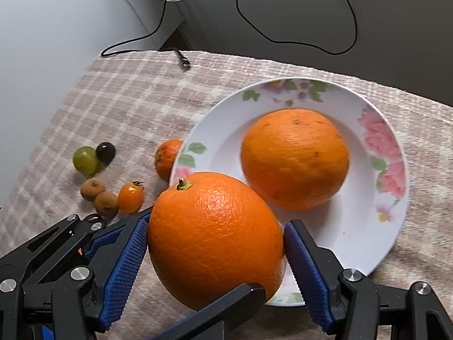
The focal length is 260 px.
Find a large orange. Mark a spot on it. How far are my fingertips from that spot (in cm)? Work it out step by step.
Where the fingertips would meet: pixel (215, 227), depth ≈ 12.9 cm
Large orange: pixel (215, 236), depth ≈ 9.7 cm
Forward = object depth − fingertip depth = 9.7 − 12.9 = -3.2 cm
Right of the fingertips ≈ 0.0 cm
Down from the fingertips ≈ -0.5 cm
Distance = √(forward² + right² + down²) = √((-3.2)² + 0.0² + (-0.5)²) = 3.2 cm
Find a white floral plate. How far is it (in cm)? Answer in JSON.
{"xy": [358, 225], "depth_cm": 15.6}
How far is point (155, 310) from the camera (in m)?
0.189
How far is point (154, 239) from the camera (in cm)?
10.6
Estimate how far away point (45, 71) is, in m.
0.387
